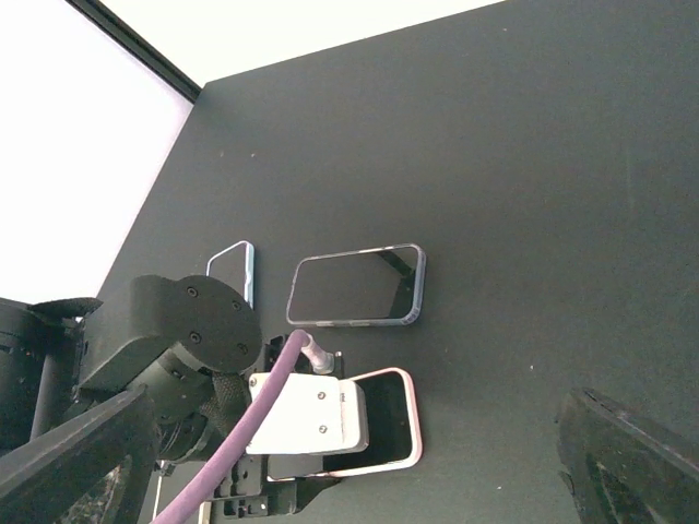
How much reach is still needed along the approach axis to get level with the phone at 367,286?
About 11.1 in.
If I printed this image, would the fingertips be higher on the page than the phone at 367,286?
No.
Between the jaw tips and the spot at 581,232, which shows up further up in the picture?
The spot at 581,232.
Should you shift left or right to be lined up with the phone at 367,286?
Right.
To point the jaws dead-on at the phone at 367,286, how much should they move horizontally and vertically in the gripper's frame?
0.5 in to the right, 4.9 in down.
